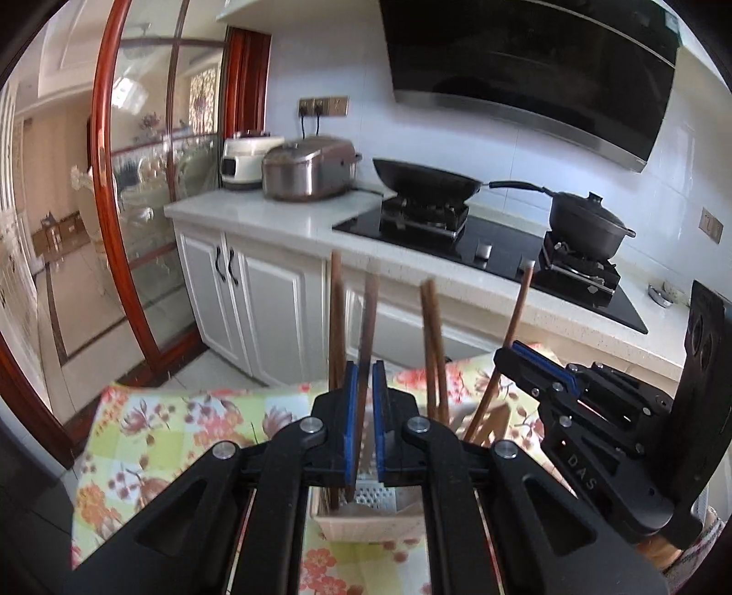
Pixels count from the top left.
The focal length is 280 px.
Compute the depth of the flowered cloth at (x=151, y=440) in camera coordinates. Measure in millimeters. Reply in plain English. 256 mm or so.
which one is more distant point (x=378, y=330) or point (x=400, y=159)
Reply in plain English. Looks like point (x=400, y=159).
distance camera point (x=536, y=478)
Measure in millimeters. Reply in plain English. That's 51 mm.
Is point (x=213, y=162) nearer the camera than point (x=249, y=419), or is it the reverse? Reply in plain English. I'd say point (x=249, y=419).
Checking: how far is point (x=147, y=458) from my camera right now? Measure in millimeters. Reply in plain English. 233 mm from the camera.
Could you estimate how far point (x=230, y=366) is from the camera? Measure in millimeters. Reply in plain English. Looks like 1265 mm.
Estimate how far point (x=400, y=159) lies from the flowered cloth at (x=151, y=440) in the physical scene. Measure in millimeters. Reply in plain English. Roughly 1112 mm in a straight line.
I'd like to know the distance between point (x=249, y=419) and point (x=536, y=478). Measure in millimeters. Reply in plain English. It's about 348 mm.
